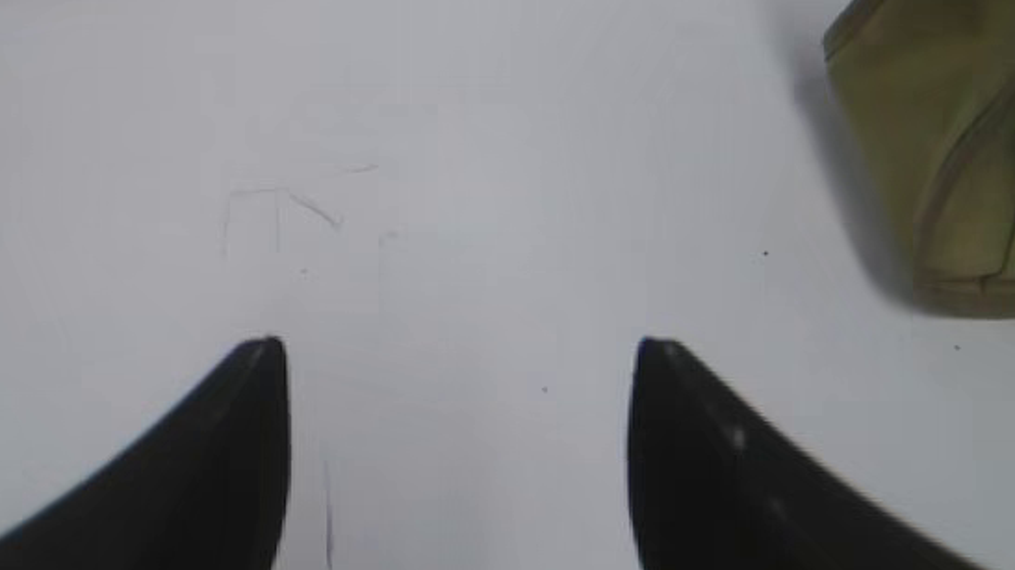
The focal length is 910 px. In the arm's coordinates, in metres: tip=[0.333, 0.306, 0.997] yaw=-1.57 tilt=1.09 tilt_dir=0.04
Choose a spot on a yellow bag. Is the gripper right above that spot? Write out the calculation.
Yellow bag: pixel (941, 101)
Going straight down, the gripper lands: below the image
Error right in the image ≈ 0.198 m
Error up in the image ≈ 0.224 m
Image right, in the arm's axes = (cos(yaw), sin(yaw)) = (cos(-1.57), sin(-1.57)) = (0.001, -1.000)
Image up, in the arm's axes = (-sin(yaw), cos(yaw)) = (1.000, 0.001)
Move = error right * image right + error up * image up = 0.198 * (0.001, -1.000) + 0.224 * (1.000, 0.001) = (0.224, -0.198) m
Goal = tip + move = (0.333, 0.306) + (0.224, -0.198) = (0.557, 0.108) m
Length of the move = sqrt(0.224^2 + (-0.198)^2) = 0.299 m
Lined up (within 0.02 m)? 0.299 >= 0.02, so no
